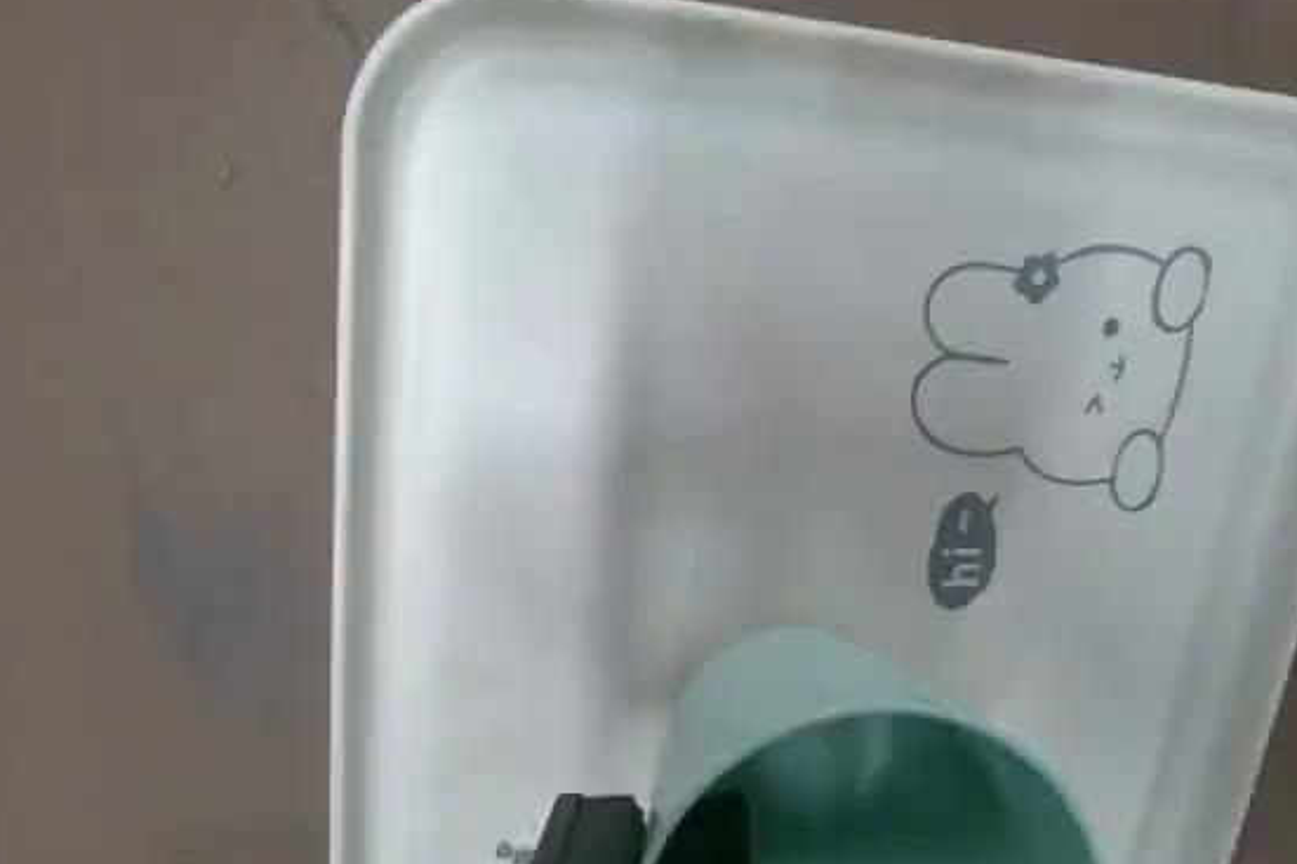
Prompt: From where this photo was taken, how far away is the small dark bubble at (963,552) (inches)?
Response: ~8.5 in

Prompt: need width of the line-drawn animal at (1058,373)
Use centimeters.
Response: ~6.3 cm

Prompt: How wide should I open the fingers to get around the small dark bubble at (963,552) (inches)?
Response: ~0.6 in

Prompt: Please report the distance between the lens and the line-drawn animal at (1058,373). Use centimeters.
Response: ~20.5 cm

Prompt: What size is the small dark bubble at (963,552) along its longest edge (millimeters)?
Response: ~27 mm

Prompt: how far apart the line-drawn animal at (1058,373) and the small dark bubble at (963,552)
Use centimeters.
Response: ~4.6 cm

